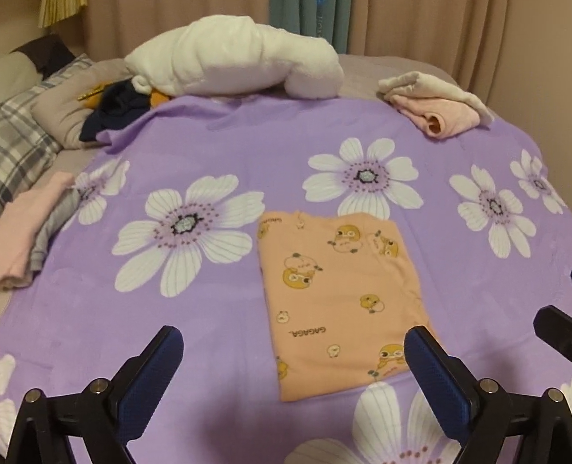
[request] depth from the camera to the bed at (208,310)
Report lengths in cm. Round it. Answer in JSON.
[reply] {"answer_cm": 31}
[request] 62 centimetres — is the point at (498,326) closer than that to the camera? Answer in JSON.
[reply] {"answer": true}
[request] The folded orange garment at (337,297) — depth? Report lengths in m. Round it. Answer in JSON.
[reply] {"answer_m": 0.29}
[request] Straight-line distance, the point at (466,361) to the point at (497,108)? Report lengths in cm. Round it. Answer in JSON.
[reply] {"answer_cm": 164}
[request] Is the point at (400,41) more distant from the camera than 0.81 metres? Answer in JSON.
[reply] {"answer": true}
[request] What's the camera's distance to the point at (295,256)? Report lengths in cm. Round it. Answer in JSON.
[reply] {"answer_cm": 33}
